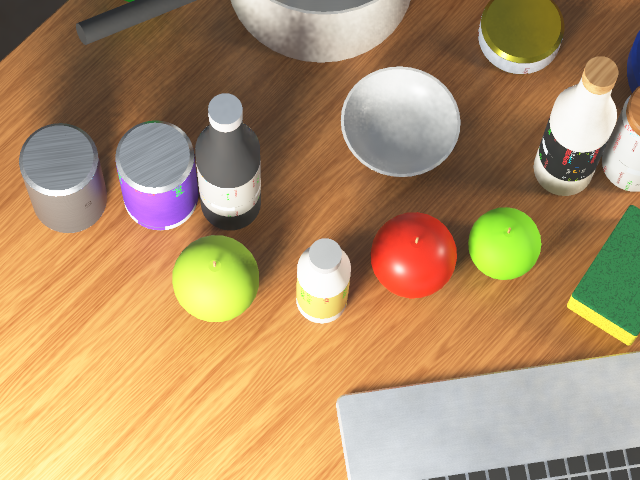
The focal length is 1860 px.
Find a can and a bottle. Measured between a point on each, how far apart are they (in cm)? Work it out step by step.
Can: at (157, 175), depth ≈ 174.0 cm
Bottle: at (228, 166), depth ≈ 169.7 cm
Difference across the image ≈ 6.9 cm
Depth difference = 174.0 − 169.7 = 4.3 cm
Straight-line distance = √(difference across the image² + depth difference²) = √(6.9² + 4.3²) = 8.1 cm
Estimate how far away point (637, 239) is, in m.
1.806
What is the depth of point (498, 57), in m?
1.881
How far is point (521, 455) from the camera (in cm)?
175.9
